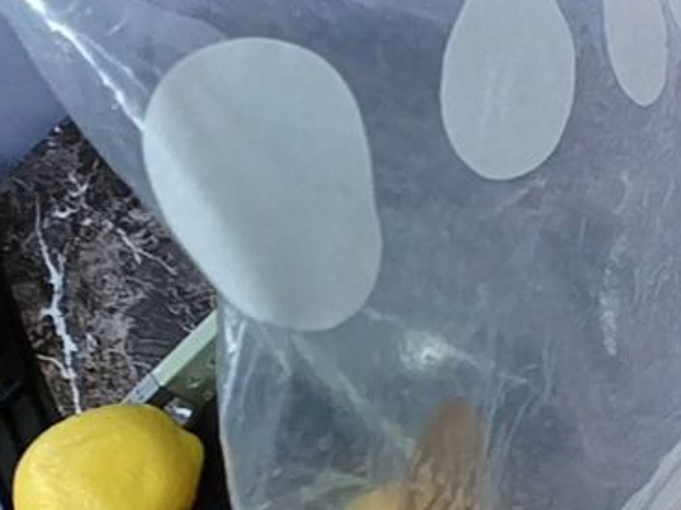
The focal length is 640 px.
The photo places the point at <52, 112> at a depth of 24.7 inches.
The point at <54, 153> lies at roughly 22.7 inches from the camera.
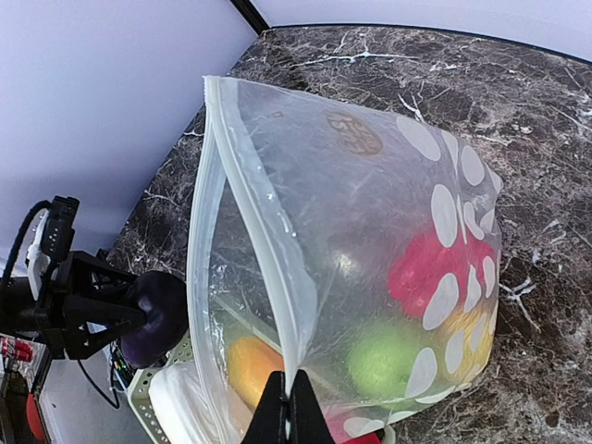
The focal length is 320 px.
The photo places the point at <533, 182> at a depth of 11.2 inches.
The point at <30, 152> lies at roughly 19.7 inches from the camera.
